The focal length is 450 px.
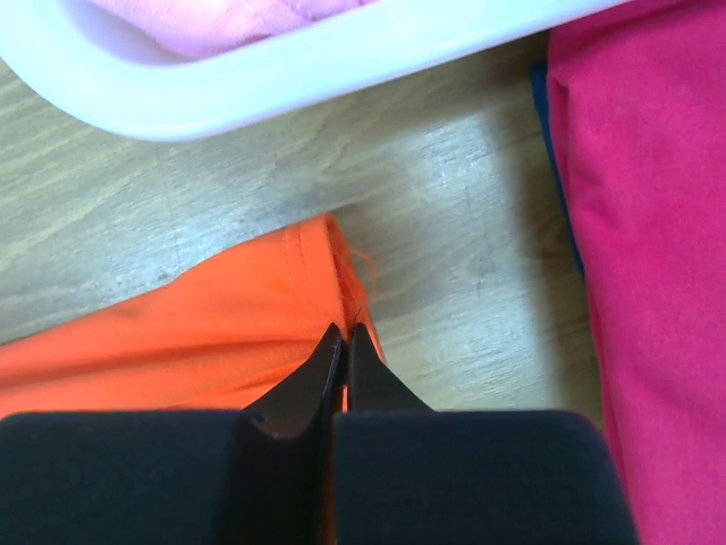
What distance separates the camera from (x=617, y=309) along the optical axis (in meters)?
0.14

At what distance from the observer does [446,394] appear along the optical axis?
205 millimetres

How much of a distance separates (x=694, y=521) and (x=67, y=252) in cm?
27.4

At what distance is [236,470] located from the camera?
0.123ft

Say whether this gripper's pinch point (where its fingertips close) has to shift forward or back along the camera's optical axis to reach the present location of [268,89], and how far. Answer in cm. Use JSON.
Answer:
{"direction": "back", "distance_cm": 6.6}

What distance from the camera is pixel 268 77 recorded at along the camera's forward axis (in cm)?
8.3

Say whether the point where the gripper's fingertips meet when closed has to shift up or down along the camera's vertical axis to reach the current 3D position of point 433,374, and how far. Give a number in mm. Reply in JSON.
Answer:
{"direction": "down", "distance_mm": 26}

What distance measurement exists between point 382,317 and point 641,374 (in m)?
0.10

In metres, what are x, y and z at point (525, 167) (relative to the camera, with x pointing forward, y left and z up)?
(0.184, -0.066, 0.045)

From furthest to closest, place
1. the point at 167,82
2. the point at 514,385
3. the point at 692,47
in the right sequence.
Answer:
the point at 514,385 → the point at 692,47 → the point at 167,82

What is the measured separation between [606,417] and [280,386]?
0.14m

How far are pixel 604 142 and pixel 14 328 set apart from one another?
258 mm

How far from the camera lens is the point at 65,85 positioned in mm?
85

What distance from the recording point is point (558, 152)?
0.505ft

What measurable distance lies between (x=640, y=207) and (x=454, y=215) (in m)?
0.07

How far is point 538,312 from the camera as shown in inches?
7.70

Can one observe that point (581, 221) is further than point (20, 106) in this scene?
No

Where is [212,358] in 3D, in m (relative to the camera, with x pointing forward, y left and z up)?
(0.197, 0.068, -0.037)

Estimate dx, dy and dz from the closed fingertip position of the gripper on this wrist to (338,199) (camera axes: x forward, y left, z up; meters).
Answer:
(0.041, 0.006, 0.052)

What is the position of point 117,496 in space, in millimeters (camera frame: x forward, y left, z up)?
(30, 17, -15)

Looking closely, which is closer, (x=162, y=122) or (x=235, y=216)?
(x=162, y=122)

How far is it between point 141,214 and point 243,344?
0.07 m

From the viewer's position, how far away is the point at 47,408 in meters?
0.21

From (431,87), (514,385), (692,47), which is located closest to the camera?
(692,47)

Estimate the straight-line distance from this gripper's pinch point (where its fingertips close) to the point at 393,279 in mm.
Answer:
53

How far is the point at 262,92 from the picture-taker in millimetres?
83

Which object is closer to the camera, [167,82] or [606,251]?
[167,82]
